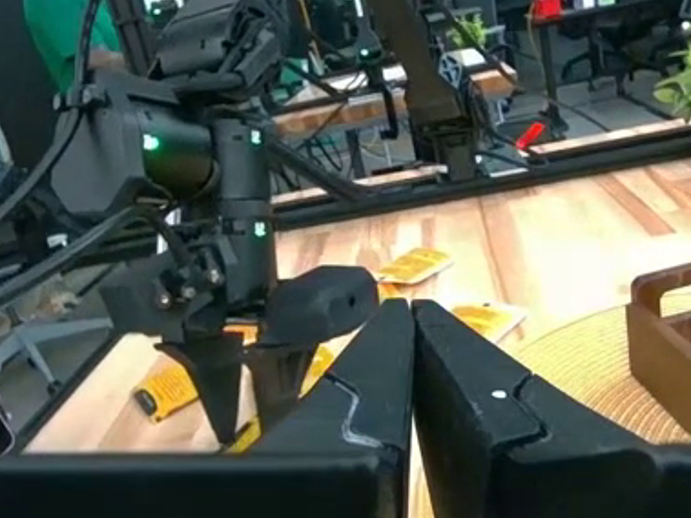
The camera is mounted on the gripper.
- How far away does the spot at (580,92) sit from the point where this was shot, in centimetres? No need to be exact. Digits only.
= 425
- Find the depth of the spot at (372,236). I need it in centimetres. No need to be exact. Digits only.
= 70
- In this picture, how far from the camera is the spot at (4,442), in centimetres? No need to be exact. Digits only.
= 43
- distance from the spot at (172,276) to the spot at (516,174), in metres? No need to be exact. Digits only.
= 0.53
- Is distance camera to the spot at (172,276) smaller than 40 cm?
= yep
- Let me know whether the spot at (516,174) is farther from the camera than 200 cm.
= nope
